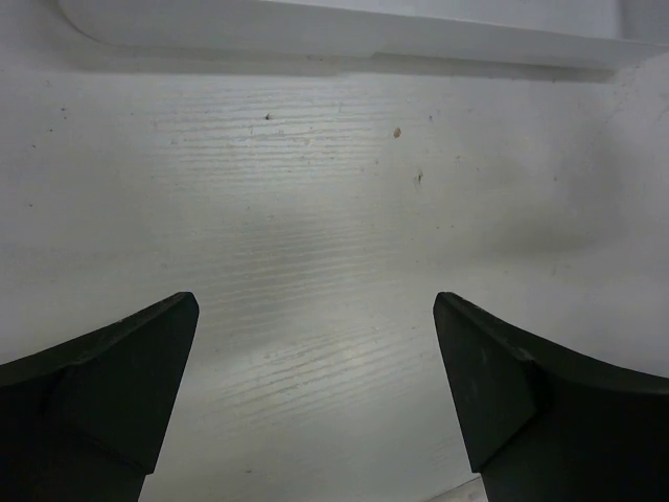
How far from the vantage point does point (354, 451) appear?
0.211 meters

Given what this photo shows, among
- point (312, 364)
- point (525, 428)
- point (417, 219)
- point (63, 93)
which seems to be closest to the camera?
point (525, 428)

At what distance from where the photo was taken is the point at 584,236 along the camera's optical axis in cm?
28.0

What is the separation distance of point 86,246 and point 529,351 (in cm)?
15.9

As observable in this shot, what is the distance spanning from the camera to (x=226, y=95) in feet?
0.592

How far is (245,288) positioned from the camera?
186 mm

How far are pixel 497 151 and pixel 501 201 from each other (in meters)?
0.030

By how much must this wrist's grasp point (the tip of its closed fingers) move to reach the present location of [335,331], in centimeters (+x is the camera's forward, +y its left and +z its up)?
(5.5, -0.9, -2.1)

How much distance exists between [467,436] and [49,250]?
0.162 meters

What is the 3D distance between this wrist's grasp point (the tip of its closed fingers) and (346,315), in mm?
61

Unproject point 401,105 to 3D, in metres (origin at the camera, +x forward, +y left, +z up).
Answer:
(0.218, -0.040, 0.081)

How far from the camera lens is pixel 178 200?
17.4 centimetres

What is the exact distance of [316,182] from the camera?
0.652ft

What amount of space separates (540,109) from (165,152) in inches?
9.04

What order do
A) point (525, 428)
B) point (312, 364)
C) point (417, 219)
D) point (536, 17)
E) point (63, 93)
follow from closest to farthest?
1. point (525, 428)
2. point (63, 93)
3. point (312, 364)
4. point (417, 219)
5. point (536, 17)

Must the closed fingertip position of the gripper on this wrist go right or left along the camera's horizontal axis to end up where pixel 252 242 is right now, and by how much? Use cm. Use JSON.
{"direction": "left", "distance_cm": 2.9}

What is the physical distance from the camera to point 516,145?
25.2 cm

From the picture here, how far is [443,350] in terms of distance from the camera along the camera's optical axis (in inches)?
5.61

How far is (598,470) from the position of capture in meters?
0.063

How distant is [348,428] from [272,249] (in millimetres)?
100

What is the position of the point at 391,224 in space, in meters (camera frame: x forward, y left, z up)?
(0.217, -0.034, 0.017)

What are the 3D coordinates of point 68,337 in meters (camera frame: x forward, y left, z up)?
(0.159, 0.102, -0.032)

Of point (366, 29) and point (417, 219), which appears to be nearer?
point (366, 29)

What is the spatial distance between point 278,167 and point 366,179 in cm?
4.7

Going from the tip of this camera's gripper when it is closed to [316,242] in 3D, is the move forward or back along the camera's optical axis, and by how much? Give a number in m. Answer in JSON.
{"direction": "forward", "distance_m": 0.050}

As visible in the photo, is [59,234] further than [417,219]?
No

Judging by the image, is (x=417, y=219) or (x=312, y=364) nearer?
(x=312, y=364)
